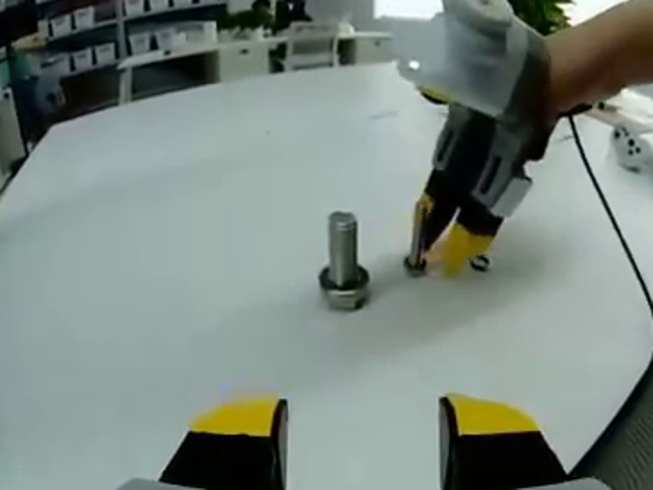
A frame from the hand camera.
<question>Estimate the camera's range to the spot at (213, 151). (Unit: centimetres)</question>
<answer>Roughly 54.8 cm.</answer>
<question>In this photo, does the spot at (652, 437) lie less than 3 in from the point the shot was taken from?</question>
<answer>No.</answer>
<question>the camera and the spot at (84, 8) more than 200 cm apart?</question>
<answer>Yes.</answer>
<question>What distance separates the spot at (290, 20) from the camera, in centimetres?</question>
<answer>Roughly 343.0 cm.</answer>
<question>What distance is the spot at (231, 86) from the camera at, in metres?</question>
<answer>Roughly 0.982 m.</answer>
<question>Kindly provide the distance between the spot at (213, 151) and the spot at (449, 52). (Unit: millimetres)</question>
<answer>Roughly 437 mm.</answer>
